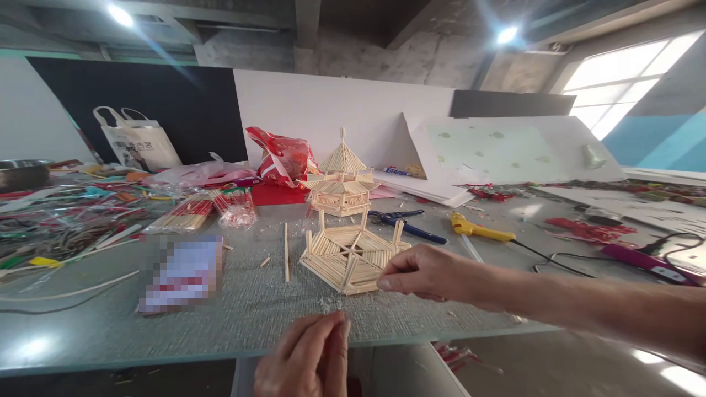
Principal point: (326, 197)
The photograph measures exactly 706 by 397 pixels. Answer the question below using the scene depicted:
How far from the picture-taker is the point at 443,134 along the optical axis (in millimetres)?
934

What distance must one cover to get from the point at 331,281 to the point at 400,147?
3.289ft

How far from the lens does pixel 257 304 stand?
0.24 meters

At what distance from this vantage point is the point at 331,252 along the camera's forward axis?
0.33 meters

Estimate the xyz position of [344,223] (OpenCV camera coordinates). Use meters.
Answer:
(0.048, 0.090, 0.452)

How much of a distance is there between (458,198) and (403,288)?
0.62 m

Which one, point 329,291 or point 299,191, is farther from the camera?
point 299,191

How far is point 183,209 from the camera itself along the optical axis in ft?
1.50

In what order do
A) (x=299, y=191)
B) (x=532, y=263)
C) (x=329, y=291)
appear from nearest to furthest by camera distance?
(x=329, y=291) < (x=532, y=263) < (x=299, y=191)

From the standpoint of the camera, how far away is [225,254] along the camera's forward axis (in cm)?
33.3

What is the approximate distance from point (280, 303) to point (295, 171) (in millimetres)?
588

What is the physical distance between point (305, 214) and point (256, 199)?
199mm

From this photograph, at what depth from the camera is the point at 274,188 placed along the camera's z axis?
674 millimetres

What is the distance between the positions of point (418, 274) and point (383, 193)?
0.53 metres

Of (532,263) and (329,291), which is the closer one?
(329,291)

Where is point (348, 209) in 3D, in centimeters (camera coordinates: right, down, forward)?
(6.0, 4.3, 46.6)

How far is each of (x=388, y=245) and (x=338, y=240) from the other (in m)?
0.10

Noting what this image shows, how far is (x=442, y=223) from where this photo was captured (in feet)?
1.55

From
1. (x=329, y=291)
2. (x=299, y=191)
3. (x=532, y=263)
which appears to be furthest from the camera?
(x=299, y=191)

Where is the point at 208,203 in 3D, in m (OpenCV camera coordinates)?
(-0.338, 0.026, 0.498)

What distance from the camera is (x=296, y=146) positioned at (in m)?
0.75

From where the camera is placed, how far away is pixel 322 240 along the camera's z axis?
0.37m

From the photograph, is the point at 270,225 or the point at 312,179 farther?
the point at 312,179
